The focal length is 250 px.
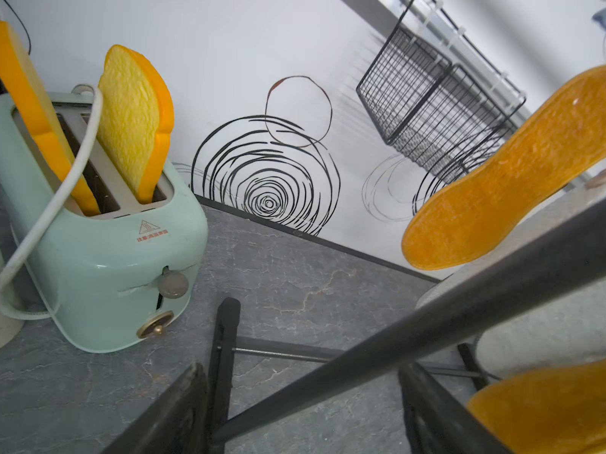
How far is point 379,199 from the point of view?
597 millimetres

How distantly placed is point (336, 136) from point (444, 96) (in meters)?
0.183

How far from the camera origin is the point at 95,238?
0.195 metres

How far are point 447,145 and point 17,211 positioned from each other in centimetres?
58.7

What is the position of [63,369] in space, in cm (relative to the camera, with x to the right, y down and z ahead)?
(-24.9, 13.9, 26.1)

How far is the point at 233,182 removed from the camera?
51.8cm

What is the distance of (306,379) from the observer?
6.01 inches

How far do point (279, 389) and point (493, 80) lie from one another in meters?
0.530

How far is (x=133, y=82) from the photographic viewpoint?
230 millimetres

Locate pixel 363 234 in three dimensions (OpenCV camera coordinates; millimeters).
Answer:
(158, 19, 659)

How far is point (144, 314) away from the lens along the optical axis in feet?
0.836

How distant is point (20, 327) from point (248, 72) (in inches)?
15.91

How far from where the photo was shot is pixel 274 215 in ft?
1.919

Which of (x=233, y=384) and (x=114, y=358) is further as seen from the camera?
(x=233, y=384)

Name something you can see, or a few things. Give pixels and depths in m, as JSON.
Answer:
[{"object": "mint-green toaster", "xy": [99, 235], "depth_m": 0.197}]

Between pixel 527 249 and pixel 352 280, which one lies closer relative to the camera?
pixel 527 249

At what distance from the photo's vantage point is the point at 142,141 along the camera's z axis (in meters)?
0.238

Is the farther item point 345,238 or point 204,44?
point 345,238
